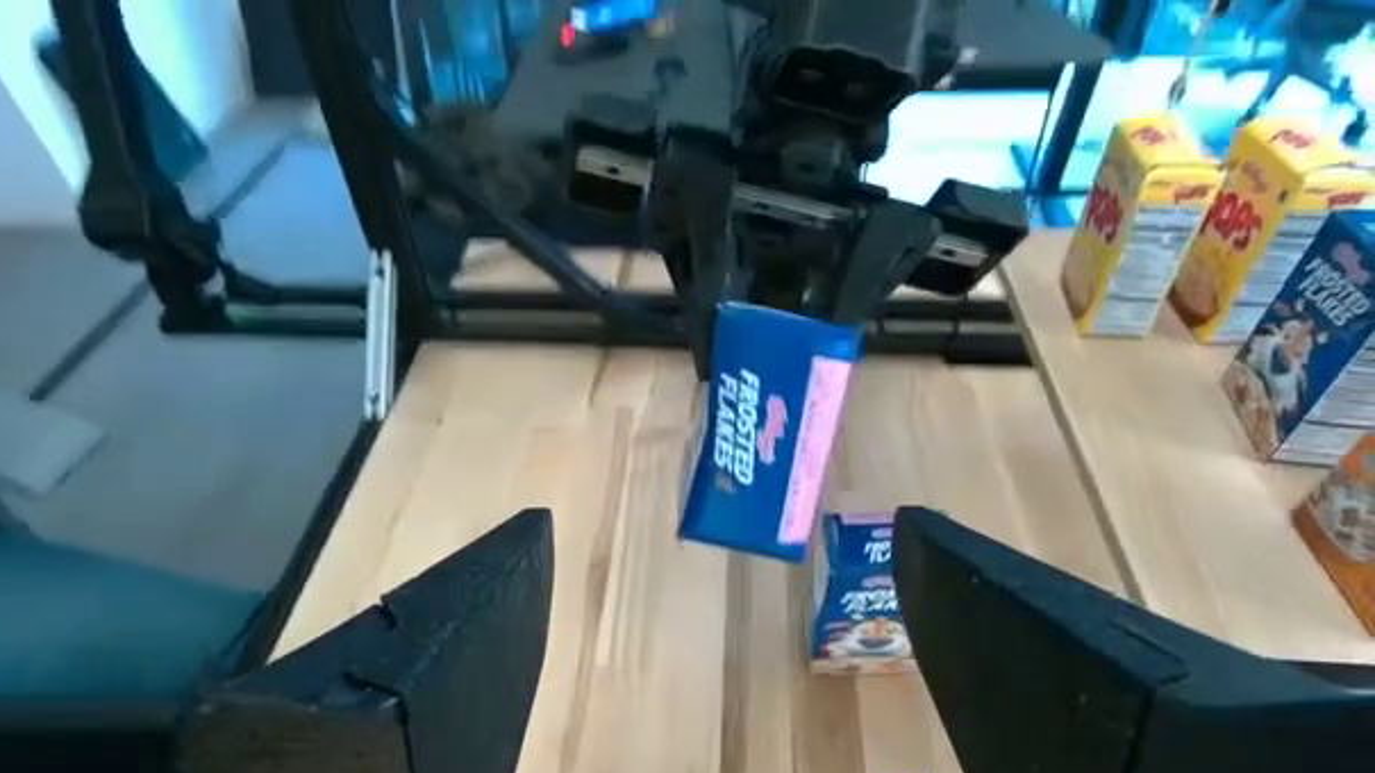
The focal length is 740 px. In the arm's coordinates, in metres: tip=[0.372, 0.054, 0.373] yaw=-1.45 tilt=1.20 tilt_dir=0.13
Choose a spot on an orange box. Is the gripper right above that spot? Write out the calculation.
Orange box: pixel (1337, 510)
Where the gripper would land: below the picture
Error right in the picture ≈ 0.314 m
Error up in the picture ≈ 0.166 m
Picture right, in the arm's axes = (cos(yaw), sin(yaw)) = (cos(-1.45), sin(-1.45)) = (0.121, -0.993)
Picture up, in the arm's axes = (-sin(yaw), cos(yaw)) = (0.993, 0.121)
Move = error right * picture right + error up * picture up = 0.314 * (0.121, -0.993) + 0.166 * (0.993, 0.121) = (0.203, -0.292) m
Target = tip + move = (0.372, 0.054) + (0.203, -0.292) = (0.575, -0.238) m
Length of the move = sqrt(0.203^2 + (-0.292)^2) = 0.356 m
Lined up (within 0.02 m)? 0.356 >= 0.02, so no
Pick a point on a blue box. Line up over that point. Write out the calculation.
Blue box: pixel (1301, 371)
Where the gripper would land: below the picture
Error right in the picture ≈ 0.329 m
Error up in the picture ≈ 0.240 m
Picture right, in the arm's axes = (cos(yaw), sin(yaw)) = (cos(-1.45), sin(-1.45)) = (0.121, -0.993)
Picture up, in the arm's axes = (-sin(yaw), cos(yaw)) = (0.993, 0.121)
Move = error right * picture right + error up * picture up = 0.329 * (0.121, -0.993) + 0.240 * (0.993, 0.121) = (0.278, -0.298) m
Target = tip + move = (0.372, 0.054) + (0.278, -0.298) = (0.650, -0.244) m
Length of the move = sqrt(0.278^2 + (-0.298)^2) = 0.408 m
Already lined up (within 0.02 m)? 0.408 >= 0.02, so no
